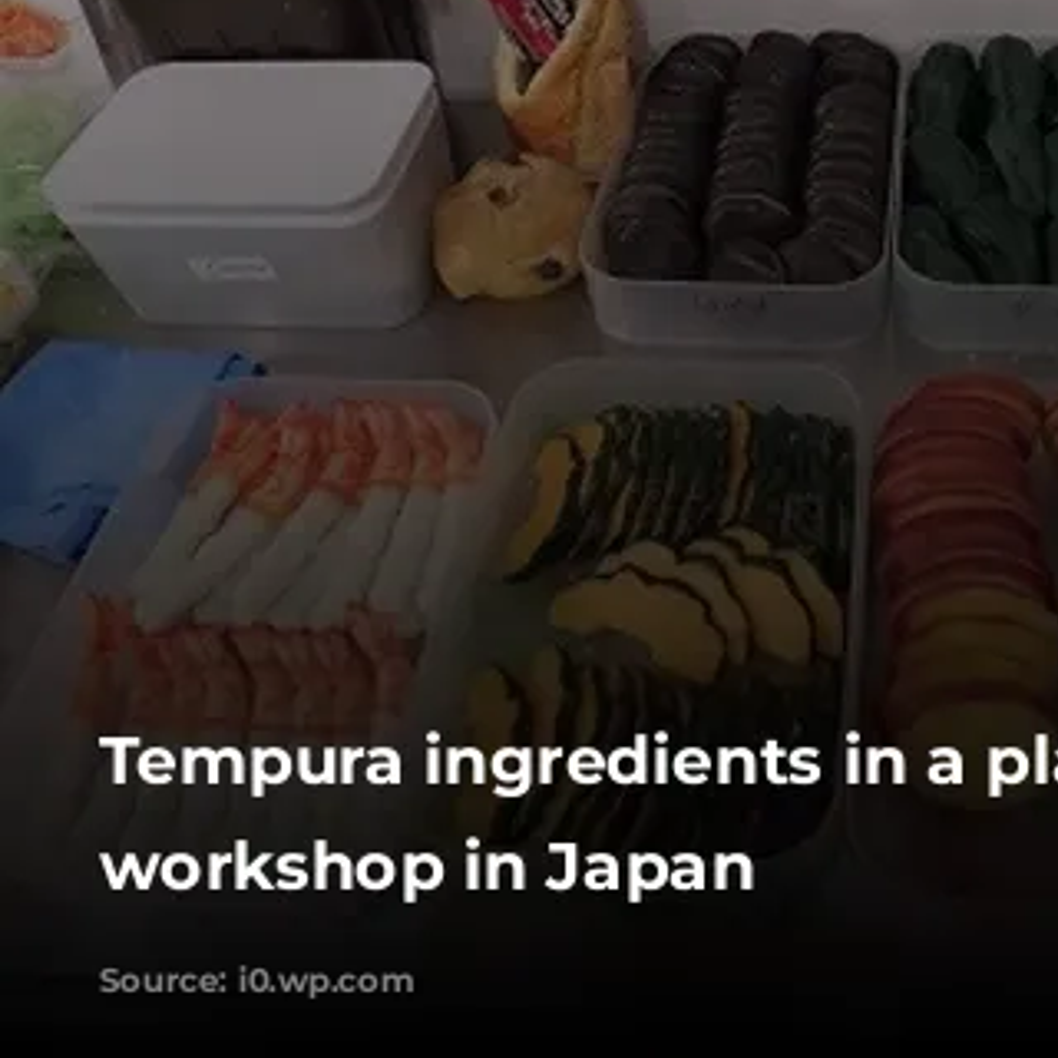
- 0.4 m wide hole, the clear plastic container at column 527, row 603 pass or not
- yes
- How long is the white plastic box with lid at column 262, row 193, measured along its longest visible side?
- 0.22 m
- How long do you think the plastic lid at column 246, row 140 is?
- 0.21 m
